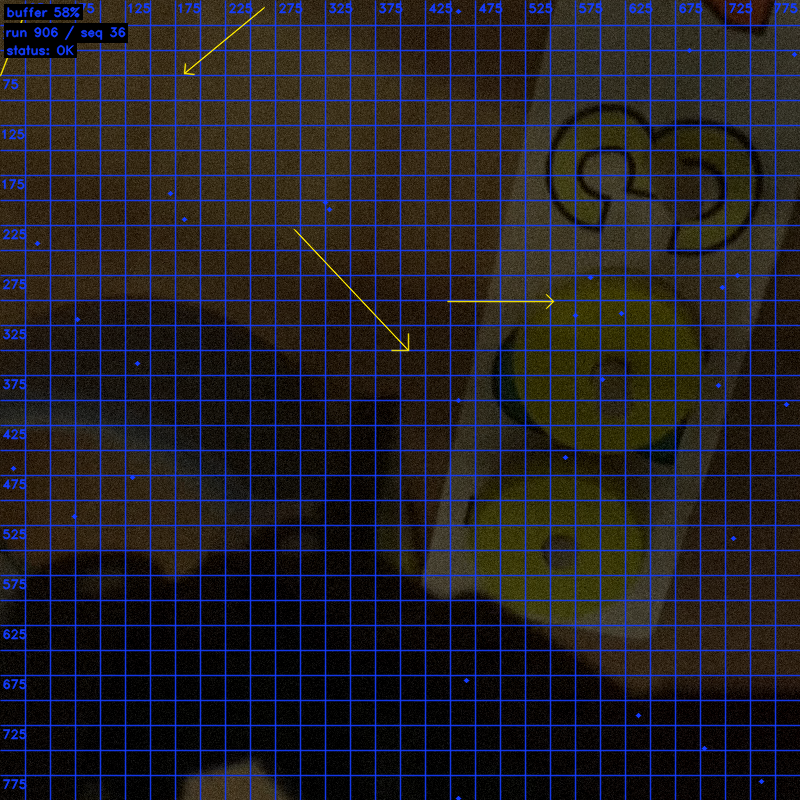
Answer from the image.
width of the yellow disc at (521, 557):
4 cm
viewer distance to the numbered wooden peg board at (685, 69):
21 cm
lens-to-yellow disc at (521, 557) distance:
23 cm
